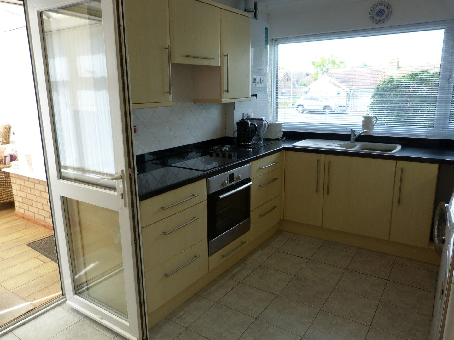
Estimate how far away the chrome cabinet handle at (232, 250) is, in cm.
266.6
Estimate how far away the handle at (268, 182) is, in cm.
302.9
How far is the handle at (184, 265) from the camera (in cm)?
215.0
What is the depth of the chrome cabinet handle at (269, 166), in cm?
302.6
